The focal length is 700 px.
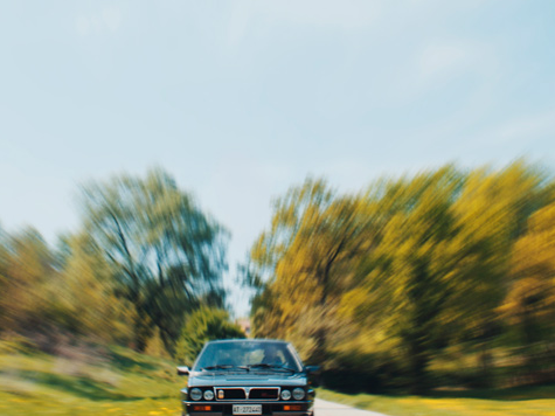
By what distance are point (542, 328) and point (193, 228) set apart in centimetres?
2854

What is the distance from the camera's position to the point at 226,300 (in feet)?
193

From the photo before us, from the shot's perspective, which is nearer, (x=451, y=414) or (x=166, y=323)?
(x=451, y=414)

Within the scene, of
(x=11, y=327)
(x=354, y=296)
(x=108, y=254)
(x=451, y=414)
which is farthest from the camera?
(x=108, y=254)

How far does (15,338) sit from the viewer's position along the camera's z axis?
31.3 meters

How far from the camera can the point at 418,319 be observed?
1395 inches

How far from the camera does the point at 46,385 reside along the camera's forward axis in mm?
25512

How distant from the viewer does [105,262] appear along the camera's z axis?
52.6m

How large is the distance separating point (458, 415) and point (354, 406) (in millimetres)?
9672

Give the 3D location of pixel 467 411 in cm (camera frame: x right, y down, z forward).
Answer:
(481, 519, 1838)

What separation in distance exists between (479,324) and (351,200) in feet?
40.5

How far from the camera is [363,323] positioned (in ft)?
122

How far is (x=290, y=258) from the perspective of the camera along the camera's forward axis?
44.8 meters

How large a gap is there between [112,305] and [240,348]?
1585 inches

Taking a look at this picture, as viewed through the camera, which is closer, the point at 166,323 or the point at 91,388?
the point at 91,388

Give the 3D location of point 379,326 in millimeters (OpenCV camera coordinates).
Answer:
(5118, 6037, 36334)

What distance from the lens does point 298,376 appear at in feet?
34.6

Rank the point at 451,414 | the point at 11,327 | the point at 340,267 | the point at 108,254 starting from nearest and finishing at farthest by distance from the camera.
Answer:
the point at 451,414, the point at 11,327, the point at 340,267, the point at 108,254

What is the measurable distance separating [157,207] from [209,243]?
542 cm

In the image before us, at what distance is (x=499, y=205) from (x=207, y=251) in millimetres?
27894

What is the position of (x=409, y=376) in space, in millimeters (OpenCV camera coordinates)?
(6715, 8668, 36782)

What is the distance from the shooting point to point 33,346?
108 feet

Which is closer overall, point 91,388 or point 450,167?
point 91,388
